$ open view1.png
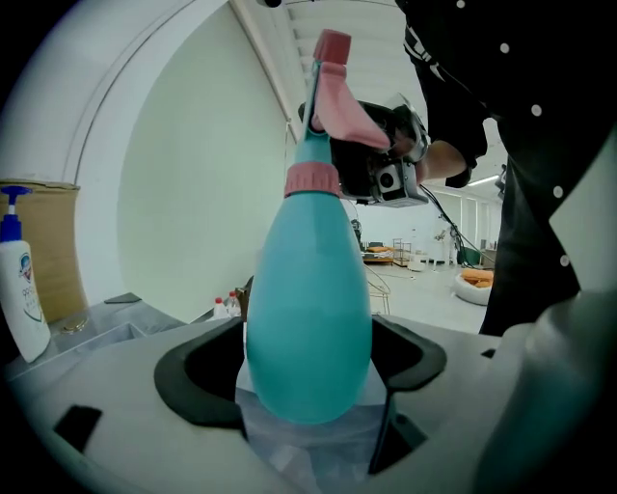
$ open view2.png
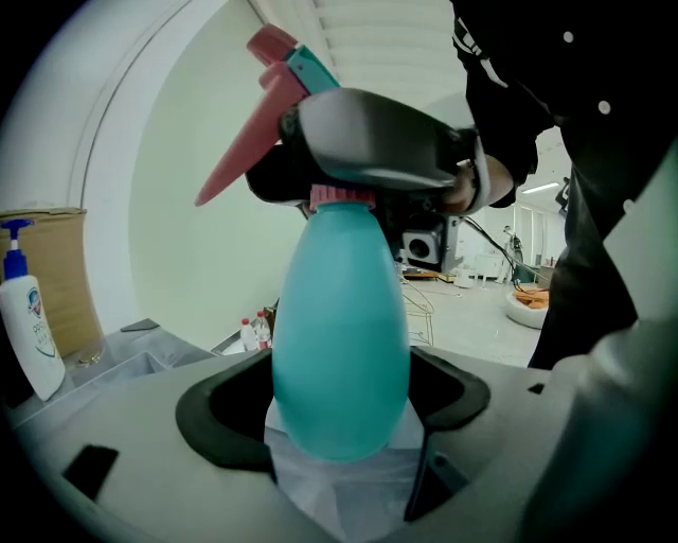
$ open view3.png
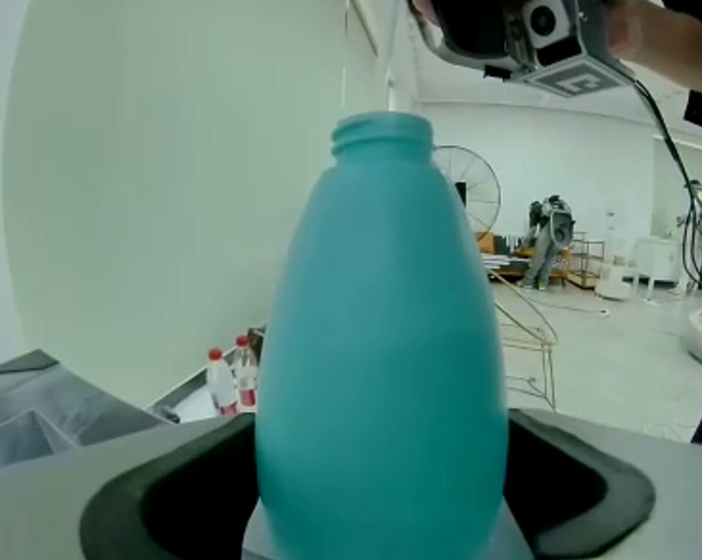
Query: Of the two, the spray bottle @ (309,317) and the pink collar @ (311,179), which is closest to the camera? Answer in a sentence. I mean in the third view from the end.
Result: Pretty sure it's the spray bottle.
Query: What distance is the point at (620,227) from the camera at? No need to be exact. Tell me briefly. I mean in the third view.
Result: 3177 mm.
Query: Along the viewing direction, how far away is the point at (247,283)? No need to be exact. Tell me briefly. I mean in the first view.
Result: Around 1038 mm.
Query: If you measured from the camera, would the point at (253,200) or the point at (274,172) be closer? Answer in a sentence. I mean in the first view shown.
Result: The point at (253,200) is nearer the lens.
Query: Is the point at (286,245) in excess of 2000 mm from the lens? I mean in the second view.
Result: no
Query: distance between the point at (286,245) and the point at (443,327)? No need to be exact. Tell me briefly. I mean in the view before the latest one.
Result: About 2126 mm.
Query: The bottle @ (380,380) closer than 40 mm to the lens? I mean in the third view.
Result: no
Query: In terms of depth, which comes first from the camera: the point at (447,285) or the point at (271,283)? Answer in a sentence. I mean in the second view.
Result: The point at (271,283) is closer.
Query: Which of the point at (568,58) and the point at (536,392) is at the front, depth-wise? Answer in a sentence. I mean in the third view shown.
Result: The point at (568,58) is in front.
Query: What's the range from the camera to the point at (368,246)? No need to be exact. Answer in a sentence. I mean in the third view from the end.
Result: The depth is 4242 mm.
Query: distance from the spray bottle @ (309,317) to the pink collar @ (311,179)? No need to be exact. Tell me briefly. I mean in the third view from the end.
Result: Best guess: 78 mm.
